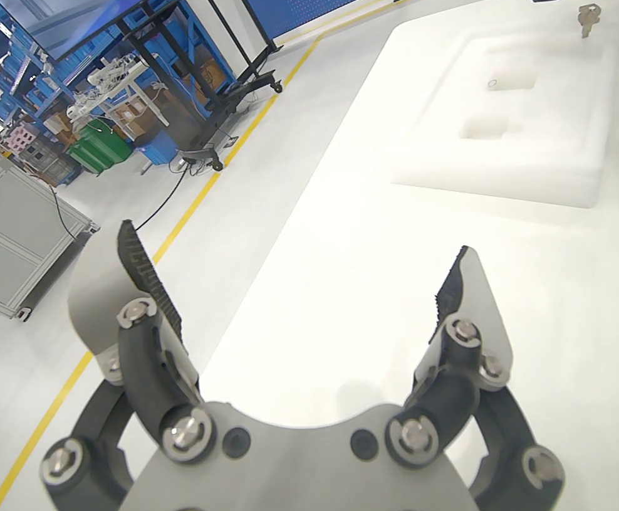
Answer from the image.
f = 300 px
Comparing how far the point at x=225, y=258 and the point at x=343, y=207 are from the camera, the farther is the point at x=225, y=258.
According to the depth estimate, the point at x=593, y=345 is 0.2 m from the camera.
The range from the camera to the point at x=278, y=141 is 2.0 m.
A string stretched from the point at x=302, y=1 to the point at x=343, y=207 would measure 3.6 m.
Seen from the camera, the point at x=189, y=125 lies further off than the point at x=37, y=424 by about 0.8 m.
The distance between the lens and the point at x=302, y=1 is 2.9 m.
